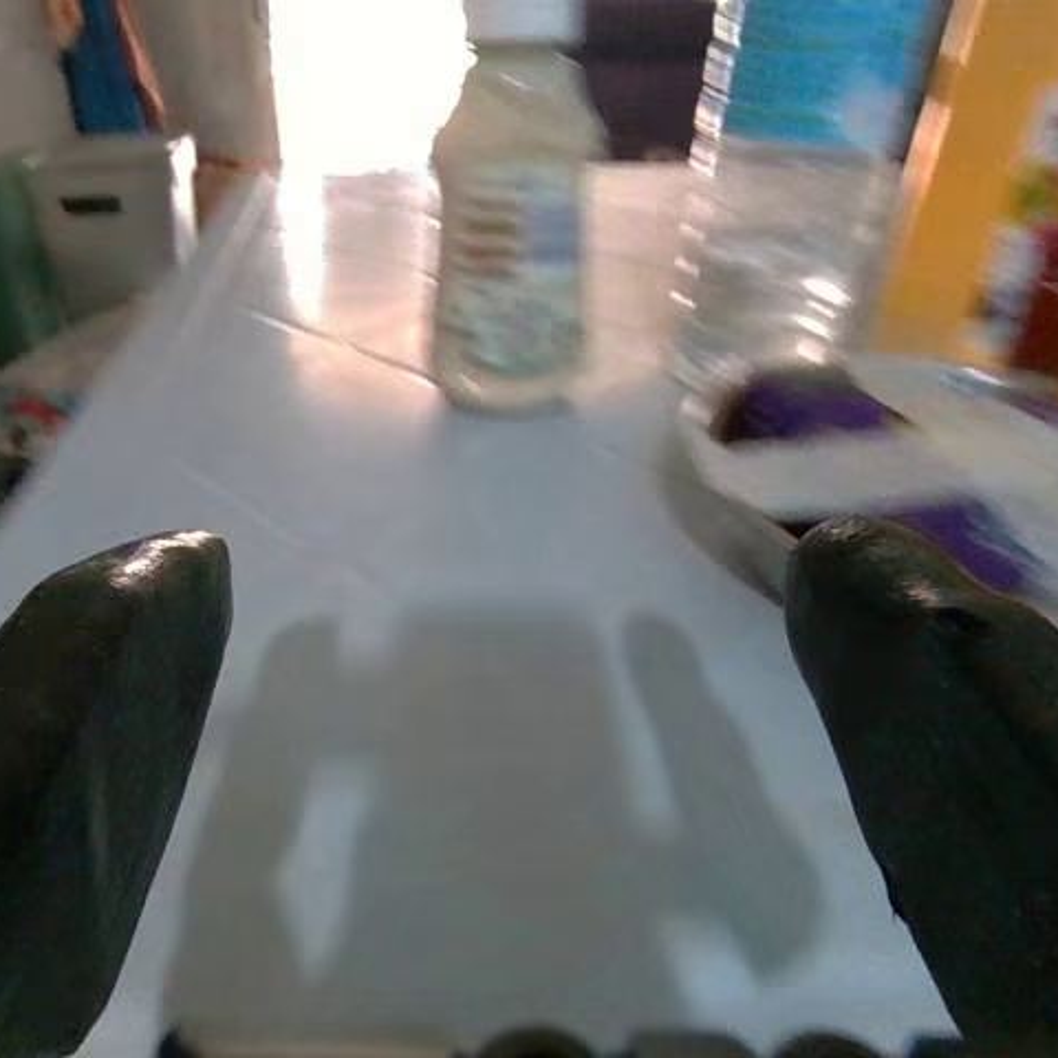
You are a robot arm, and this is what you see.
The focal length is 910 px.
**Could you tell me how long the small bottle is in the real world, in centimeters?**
11.6

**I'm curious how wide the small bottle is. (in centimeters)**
4.9

